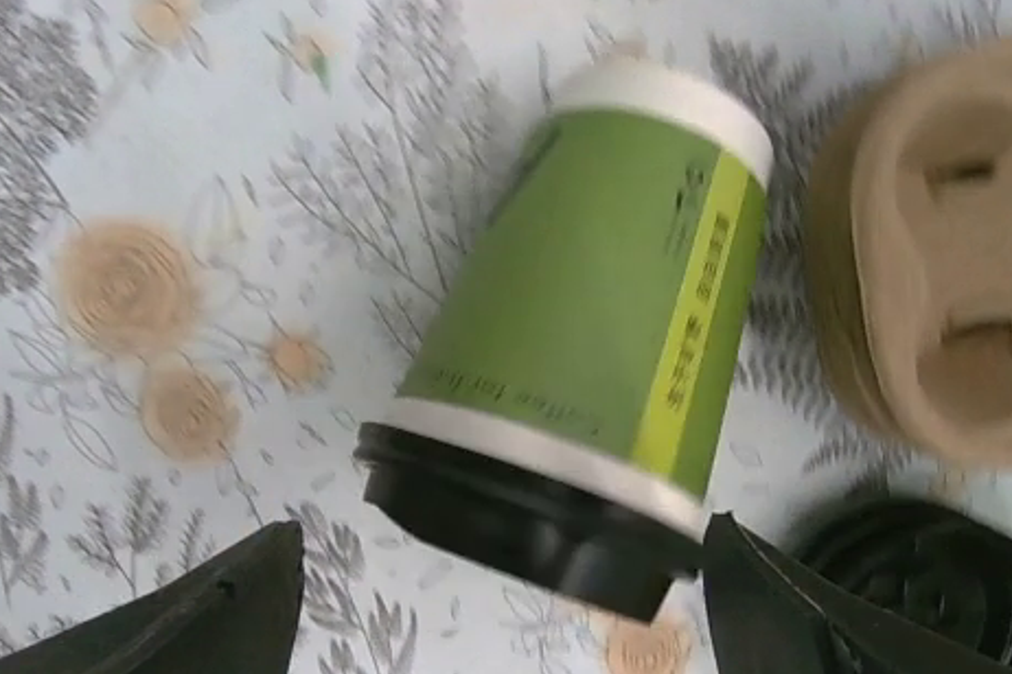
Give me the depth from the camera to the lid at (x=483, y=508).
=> 17.4 centimetres
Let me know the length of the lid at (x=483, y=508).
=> 7.1 centimetres
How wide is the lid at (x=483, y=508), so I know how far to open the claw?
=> 2.1 centimetres
